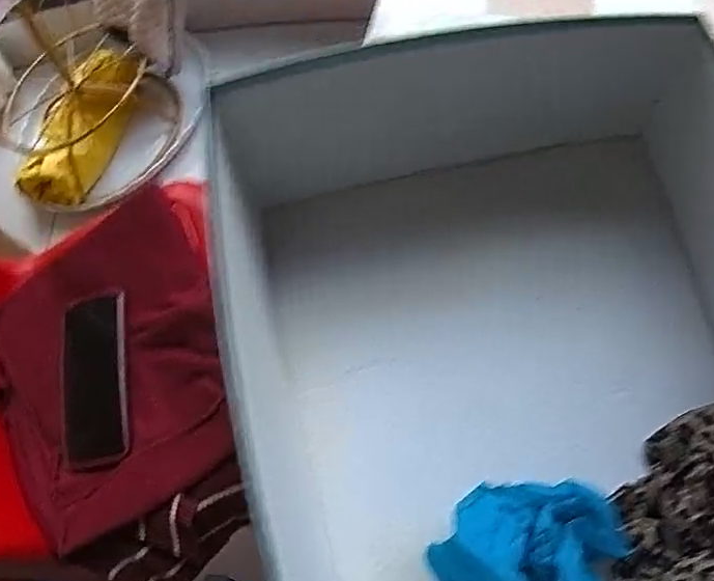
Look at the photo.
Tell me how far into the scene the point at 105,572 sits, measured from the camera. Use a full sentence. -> Seen from the camera, the point at 105,572 lies at a depth of 51.4 centimeters.
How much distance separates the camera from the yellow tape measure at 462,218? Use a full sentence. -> This image doesn't seem to have a yellow tape measure in it.
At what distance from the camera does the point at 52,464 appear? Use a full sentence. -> Seen from the camera, the point at 52,464 lies at a depth of 53.6 centimeters.
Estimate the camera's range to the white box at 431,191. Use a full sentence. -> The scene depth at the white box at 431,191 is 31.0 centimeters.
